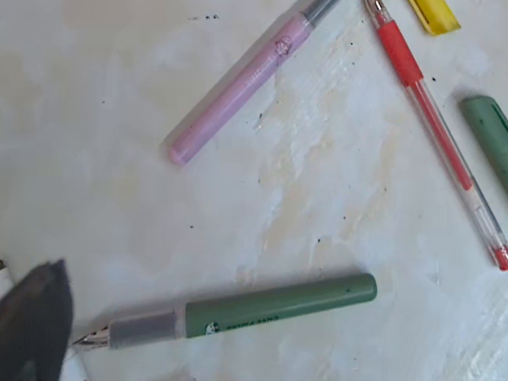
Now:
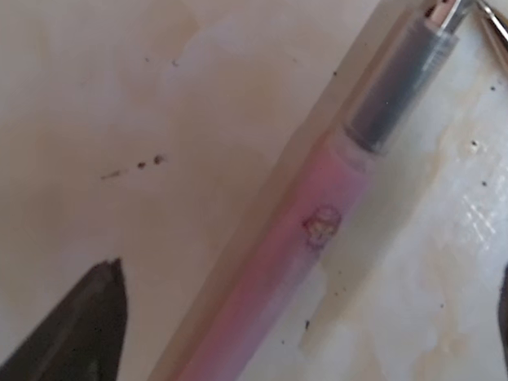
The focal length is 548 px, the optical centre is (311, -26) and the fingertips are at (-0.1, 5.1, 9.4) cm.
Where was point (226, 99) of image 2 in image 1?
out of view
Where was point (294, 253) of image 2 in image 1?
[269, 55]
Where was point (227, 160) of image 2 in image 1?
[246, 24]
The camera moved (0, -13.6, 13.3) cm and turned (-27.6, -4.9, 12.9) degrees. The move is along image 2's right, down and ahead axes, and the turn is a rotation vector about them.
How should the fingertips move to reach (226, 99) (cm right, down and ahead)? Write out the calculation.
In image 1: out of view, so can't triangulate
Depth ≈ 11.5 cm
Right of the camera ≈ -1.8 cm
Down from the camera ≈ 2.4 cm
From the fingertips = (right, down, depth) − fingertips = (-1.8, 2.4, 11.5) − (-0.1, 5.1, 9.4) = (-1.7, -2.7, 2.1) cm
Between the fingers? no
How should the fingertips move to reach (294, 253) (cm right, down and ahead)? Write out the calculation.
In image 1: (269, 55)
Lens distortion: small
Without the rotation = (269, 55) rotated by (27.6, 4.9, -12.9) degrees = (305, -212)
Parallax in y = -212 − 253 = -465 px
Pixels from centre = -212 − (-26) = -186 px
Depth = (focal length × move down − pixels from centre × move ahead) / parallax = (548 × (-13.6) − (-186) × 13.3) / (-465) = (-7452.8 − (-2473.8)) / (-465) = -4979 / (-465) = 10.7 cm
Right of the camera ≈ -0.3 cm
Down from the camera ≈ 5.1 cm
From the fingertips = (right, down, depth) − fingertips = (-0.3, 5.1, 10.7) − (-0.1, 5.1, 9.4) = (-0.2, 0.0, 1.3) cm
Between the fingers? maybe
